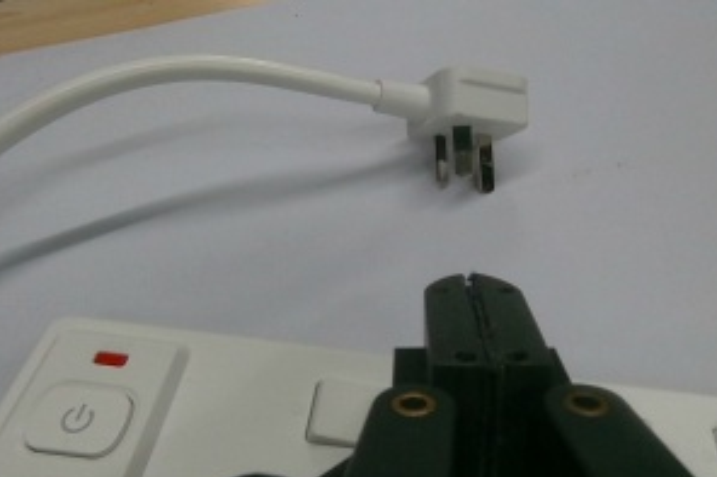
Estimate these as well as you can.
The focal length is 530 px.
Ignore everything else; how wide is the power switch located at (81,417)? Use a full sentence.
The width of the power switch located at (81,417) is 1.8 cm.
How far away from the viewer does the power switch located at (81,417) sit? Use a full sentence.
The distance between the lens and the power switch located at (81,417) is 10.2 cm.
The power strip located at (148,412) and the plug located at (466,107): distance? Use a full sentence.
Measured point to point, the power strip located at (148,412) and the plug located at (466,107) are 12.6 cm apart.
